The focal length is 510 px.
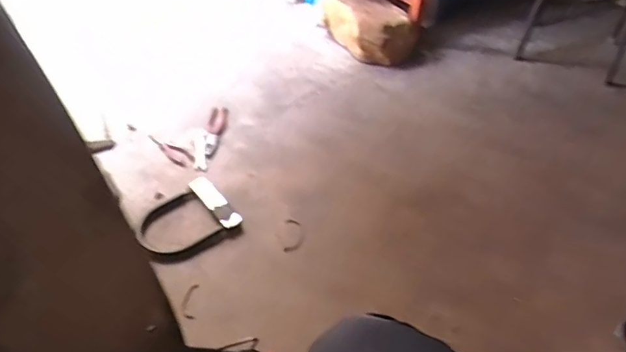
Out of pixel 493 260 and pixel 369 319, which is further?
pixel 493 260

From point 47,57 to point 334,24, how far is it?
1.367 metres

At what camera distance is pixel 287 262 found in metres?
1.121

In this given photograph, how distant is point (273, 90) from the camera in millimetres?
1729

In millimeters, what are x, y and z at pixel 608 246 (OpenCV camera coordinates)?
(697, 166, 1200)

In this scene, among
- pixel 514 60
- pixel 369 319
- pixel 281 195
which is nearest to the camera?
pixel 369 319

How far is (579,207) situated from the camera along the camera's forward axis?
1.414 m

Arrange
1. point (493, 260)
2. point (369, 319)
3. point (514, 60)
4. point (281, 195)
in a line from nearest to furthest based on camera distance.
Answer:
1. point (369, 319)
2. point (493, 260)
3. point (281, 195)
4. point (514, 60)

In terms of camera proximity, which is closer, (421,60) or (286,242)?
(286,242)

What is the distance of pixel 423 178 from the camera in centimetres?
137.2

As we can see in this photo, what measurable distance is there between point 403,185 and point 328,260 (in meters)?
0.321

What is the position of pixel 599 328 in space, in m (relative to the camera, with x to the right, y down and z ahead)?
(0.573, 0.304, 1.015)

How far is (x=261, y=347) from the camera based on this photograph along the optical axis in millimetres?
928

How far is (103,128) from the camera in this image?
56.64 inches

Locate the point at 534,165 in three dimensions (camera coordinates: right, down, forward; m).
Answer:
(0.688, -0.033, 1.585)

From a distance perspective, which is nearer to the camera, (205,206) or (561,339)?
(561,339)

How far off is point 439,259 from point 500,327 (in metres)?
0.185

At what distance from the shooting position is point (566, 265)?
1129 mm

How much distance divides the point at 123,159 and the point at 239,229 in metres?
0.389

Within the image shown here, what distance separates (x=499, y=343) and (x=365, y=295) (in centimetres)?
27.4

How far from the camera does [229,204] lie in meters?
1.229

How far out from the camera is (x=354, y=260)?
3.631ft

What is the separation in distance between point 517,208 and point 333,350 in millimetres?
866
